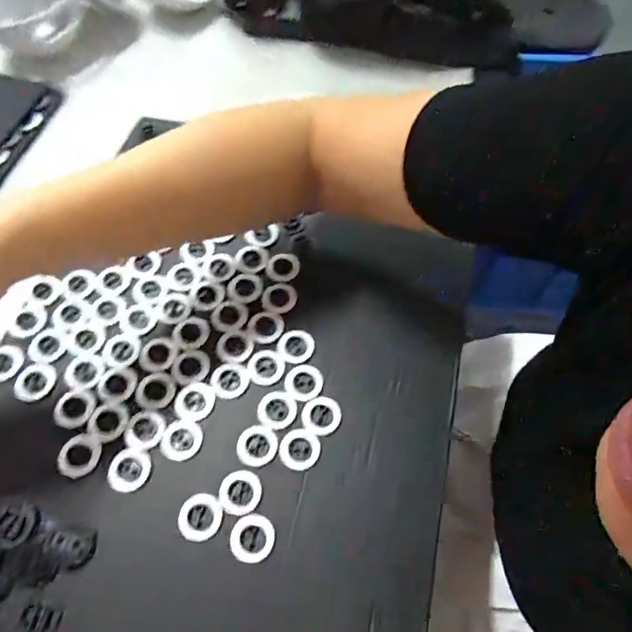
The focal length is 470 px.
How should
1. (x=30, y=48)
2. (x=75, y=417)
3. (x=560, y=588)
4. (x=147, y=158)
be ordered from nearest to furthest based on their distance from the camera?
(x=147, y=158) < (x=75, y=417) < (x=560, y=588) < (x=30, y=48)

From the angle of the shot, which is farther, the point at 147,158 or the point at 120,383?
the point at 120,383

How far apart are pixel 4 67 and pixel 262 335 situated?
435 mm

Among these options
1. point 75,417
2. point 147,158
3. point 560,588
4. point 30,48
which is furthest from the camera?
point 30,48

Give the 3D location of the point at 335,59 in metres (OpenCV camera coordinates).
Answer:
(0.025, -0.314, 0.590)

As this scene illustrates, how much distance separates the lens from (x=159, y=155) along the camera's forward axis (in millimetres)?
307

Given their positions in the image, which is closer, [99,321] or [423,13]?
[99,321]

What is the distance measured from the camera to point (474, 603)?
44.1 cm

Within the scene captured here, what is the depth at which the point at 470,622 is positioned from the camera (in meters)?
0.436

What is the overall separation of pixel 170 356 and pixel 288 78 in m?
0.432

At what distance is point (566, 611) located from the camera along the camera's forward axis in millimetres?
381

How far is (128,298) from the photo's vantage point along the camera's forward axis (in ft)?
1.308

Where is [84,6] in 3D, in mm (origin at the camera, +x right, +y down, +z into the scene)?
(-259, -345, 554)

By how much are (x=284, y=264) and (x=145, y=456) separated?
0.187 m

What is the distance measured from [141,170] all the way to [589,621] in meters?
0.491

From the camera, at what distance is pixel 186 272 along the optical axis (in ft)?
1.343

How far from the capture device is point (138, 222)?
323 mm

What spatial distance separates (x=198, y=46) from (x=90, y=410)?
47.7cm

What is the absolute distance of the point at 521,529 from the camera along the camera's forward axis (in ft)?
1.356

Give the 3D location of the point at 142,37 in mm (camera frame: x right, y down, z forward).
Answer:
(-211, -338, 599)

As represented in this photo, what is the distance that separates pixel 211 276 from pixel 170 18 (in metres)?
0.376

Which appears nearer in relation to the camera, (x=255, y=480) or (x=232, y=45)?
(x=255, y=480)

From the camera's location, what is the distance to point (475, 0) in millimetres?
562
